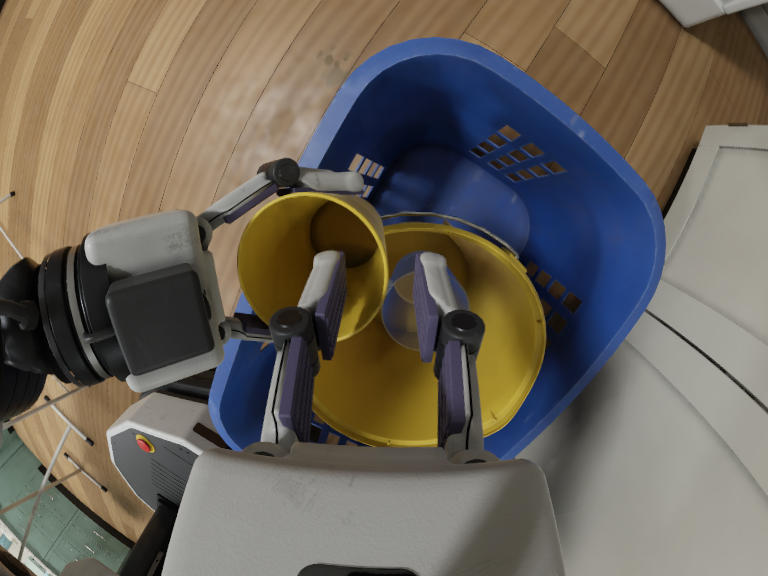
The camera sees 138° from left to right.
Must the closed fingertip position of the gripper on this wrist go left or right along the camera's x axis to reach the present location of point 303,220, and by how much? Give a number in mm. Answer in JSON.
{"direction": "left", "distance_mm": 53}

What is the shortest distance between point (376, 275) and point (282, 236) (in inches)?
2.45

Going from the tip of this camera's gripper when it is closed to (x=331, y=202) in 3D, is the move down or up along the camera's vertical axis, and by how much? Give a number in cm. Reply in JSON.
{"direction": "up", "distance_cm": 6.4}

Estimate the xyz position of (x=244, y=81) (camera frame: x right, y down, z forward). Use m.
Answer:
(-0.253, -0.375, 0.456)

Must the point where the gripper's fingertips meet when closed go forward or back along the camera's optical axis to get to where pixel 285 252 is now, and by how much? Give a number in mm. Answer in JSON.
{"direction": "forward", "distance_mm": 57}

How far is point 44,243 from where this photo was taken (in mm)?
595

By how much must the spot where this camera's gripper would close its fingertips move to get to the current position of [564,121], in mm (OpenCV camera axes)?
(161, -149, 87)

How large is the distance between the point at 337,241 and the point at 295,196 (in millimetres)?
105

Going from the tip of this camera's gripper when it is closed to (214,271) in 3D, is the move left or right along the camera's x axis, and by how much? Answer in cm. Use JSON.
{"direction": "left", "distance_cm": 7.1}

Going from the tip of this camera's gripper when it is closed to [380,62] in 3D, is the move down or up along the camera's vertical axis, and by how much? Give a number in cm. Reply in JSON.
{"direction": "up", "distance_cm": 19.0}

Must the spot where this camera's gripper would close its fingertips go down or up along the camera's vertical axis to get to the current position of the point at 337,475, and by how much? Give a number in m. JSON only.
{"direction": "down", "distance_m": 0.031}

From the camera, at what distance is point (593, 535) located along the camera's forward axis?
0.844 ft

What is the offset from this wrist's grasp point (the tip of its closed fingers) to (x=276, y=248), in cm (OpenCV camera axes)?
(-6.2, -2.6, 4.5)

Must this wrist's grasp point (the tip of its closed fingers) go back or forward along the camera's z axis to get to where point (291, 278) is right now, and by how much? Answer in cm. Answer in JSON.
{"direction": "forward", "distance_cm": 5.6}

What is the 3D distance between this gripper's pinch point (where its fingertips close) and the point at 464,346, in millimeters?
52

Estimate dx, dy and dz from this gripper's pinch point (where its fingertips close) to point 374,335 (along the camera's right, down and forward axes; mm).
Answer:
(-14, 81, 414)

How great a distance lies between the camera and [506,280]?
346 mm

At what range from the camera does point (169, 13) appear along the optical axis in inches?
15.35

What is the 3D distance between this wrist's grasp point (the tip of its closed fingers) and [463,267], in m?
0.434

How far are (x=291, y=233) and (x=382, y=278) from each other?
0.080 m
